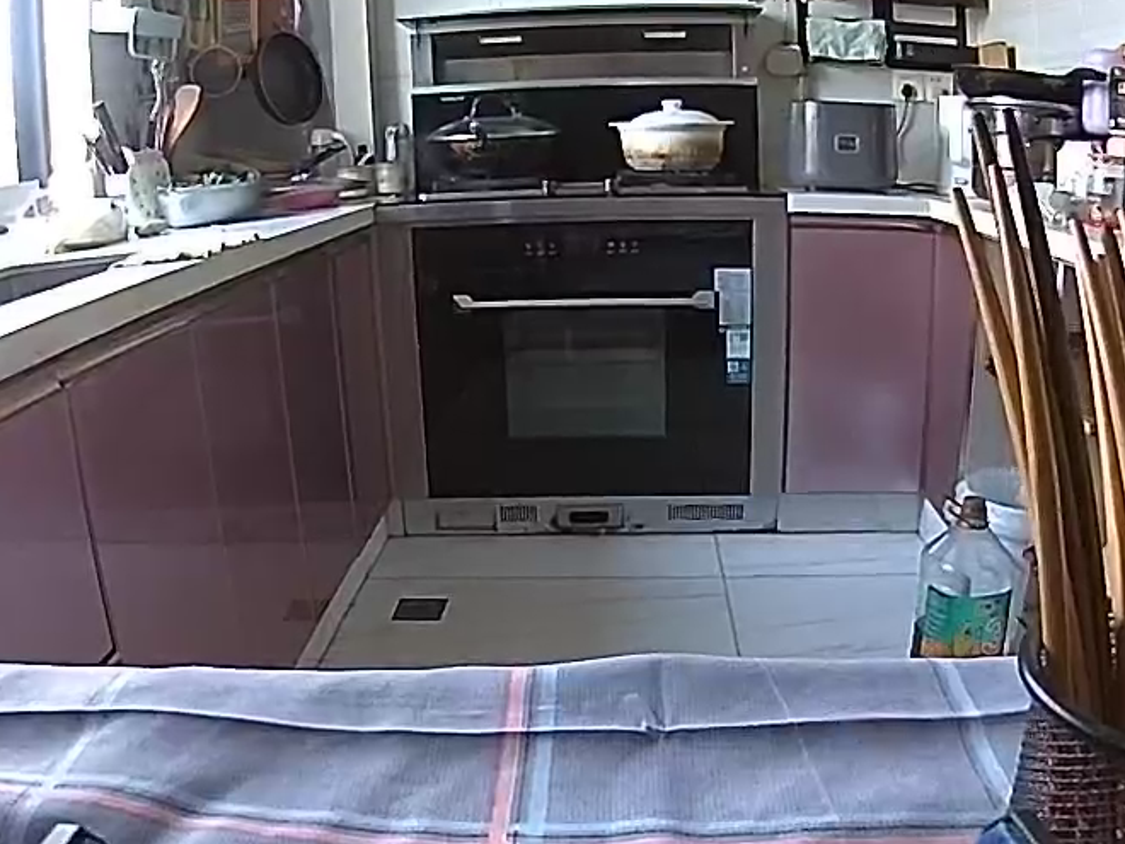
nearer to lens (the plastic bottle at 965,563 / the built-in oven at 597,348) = the plastic bottle
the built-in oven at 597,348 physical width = 0.84 m
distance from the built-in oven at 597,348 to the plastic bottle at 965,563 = 1.00 m
